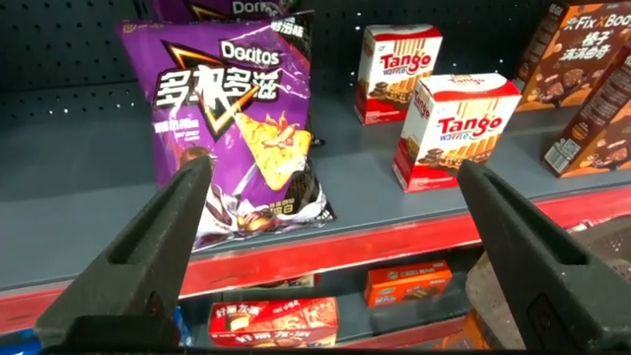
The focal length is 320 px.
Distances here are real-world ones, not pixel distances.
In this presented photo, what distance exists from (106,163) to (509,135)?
60.1cm

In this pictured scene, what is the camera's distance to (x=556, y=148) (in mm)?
436

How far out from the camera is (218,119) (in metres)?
0.31

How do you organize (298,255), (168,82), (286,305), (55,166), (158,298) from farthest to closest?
(286,305) > (55,166) > (298,255) > (168,82) > (158,298)

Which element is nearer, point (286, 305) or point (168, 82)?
point (168, 82)

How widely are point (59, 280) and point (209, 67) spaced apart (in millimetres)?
268

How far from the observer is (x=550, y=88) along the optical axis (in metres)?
0.53

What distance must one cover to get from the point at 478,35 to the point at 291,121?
422 mm

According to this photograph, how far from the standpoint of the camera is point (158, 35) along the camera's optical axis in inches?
12.18

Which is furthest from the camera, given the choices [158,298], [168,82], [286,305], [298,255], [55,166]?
[286,305]

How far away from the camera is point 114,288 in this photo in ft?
0.22

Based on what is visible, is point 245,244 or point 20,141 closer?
point 245,244

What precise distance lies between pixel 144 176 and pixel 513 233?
1.458 feet

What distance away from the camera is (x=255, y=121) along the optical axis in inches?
12.40

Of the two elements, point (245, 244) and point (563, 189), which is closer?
point (245, 244)

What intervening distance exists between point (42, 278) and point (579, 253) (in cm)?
43.6

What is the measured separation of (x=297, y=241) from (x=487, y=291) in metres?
0.24

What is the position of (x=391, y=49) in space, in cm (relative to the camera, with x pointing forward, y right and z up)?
(43.1, 10.3, 17.0)

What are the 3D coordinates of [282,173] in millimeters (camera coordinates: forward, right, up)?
(324, -32, 3)

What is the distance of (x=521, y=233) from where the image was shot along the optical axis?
0.283 feet

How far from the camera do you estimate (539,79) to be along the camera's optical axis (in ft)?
1.67

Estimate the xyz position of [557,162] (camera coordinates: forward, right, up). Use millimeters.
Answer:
(437, 331, 19)

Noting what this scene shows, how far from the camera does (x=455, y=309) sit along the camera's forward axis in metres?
0.75
